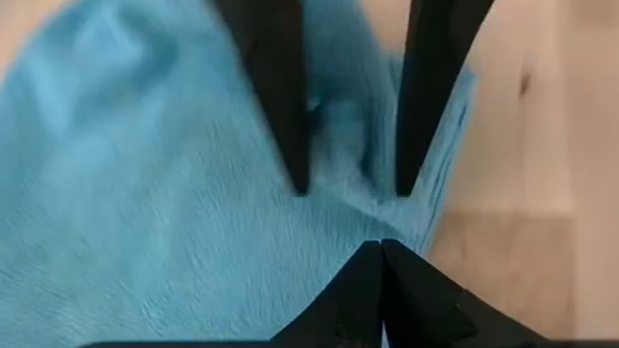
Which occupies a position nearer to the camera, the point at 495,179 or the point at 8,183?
the point at 495,179

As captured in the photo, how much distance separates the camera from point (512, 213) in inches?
5.17

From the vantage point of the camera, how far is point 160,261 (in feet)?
0.521

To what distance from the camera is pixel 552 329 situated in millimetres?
116

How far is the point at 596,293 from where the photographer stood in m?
0.116

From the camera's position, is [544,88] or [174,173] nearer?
[544,88]

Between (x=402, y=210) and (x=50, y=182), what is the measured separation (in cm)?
14.7

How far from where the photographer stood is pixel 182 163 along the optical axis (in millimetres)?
173

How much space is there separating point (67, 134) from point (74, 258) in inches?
2.19

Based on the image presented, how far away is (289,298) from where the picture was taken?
13.9 centimetres

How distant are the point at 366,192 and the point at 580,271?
0.070 m

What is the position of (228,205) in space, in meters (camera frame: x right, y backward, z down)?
(-0.030, -0.160, 0.012)

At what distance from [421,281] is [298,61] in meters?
0.059

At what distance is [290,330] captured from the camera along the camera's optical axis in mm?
62

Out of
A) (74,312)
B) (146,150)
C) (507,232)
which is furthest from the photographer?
(146,150)

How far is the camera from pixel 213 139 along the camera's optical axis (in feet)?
0.565

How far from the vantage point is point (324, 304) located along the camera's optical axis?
0.069m

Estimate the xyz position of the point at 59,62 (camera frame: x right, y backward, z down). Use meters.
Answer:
(-0.114, -0.200, -0.051)

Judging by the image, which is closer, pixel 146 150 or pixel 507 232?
pixel 507 232

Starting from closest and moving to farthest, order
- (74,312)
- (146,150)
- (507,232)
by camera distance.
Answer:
(507,232), (74,312), (146,150)

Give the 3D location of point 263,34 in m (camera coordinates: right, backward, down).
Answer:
(-0.010, -0.097, -0.032)

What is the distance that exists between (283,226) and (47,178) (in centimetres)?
10.7

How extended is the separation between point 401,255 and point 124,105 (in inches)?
5.80
